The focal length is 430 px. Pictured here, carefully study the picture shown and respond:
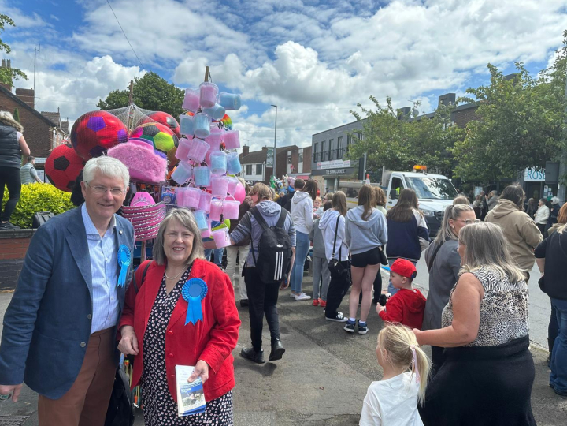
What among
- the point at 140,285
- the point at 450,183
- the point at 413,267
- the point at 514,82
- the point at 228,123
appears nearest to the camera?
the point at 140,285

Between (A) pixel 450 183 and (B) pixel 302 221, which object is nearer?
(B) pixel 302 221

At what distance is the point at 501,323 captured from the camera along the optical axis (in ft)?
8.00

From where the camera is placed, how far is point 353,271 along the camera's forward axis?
212 inches

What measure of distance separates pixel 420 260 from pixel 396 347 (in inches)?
386

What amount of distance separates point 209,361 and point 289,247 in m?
2.44

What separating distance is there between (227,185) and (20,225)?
4131 millimetres

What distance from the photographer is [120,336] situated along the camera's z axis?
2.32 m

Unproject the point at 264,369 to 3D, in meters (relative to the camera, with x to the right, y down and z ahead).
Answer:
(-0.19, 1.56, 4.27)

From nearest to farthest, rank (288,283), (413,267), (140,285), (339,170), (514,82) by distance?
(140,285)
(413,267)
(288,283)
(514,82)
(339,170)

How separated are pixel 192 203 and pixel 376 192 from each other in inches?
103

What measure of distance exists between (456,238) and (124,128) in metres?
3.15

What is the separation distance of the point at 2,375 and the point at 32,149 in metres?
43.3

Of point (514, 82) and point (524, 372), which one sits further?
point (514, 82)

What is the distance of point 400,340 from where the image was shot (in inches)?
86.2

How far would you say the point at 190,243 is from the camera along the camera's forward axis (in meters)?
2.33

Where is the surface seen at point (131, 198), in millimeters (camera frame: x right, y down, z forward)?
(-1303, -125, 3646)

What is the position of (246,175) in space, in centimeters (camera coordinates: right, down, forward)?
(-639, -650, 7434)

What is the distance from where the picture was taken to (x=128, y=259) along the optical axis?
2.42 m

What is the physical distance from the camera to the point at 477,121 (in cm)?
1849

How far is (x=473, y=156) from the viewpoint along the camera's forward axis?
18.1m

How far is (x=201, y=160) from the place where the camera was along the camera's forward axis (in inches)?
160

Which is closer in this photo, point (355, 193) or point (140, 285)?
point (140, 285)
